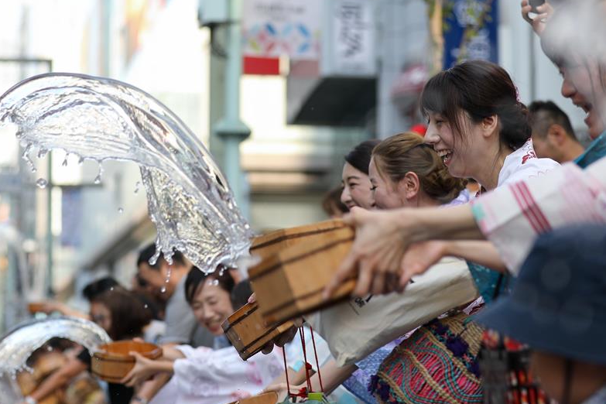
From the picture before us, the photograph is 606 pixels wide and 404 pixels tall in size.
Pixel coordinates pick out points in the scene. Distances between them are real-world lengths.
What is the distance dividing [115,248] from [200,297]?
5095 cm

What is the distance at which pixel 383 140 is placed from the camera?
8.43m

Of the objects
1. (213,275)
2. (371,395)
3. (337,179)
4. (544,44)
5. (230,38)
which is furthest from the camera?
(337,179)

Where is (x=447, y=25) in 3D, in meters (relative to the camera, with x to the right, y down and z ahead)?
(1.21, -1.48, 19.37)

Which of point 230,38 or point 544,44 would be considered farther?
point 230,38

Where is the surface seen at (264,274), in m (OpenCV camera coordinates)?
(-0.08, 0.15, 4.70)

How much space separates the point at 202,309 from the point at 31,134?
4.23 metres

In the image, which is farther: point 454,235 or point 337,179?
point 337,179

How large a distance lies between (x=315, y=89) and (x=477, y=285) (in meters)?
40.3

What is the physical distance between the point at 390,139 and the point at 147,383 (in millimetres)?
4050

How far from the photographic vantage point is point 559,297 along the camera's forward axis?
405 cm

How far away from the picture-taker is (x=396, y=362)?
6.85 meters

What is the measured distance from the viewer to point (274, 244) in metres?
5.15

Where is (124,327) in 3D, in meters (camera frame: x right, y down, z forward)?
(-1.13, 0.79, 14.61)

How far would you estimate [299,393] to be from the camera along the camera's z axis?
714 cm

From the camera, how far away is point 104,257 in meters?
68.6

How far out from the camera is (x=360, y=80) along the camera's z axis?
44178 millimetres

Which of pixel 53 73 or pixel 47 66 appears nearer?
pixel 53 73

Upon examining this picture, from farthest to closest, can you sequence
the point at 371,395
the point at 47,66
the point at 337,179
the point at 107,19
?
the point at 107,19, the point at 337,179, the point at 47,66, the point at 371,395

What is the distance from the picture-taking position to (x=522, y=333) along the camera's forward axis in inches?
163

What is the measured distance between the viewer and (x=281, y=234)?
5.11 m

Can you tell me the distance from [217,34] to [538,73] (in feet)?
9.81

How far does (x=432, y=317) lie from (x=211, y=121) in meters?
11.1
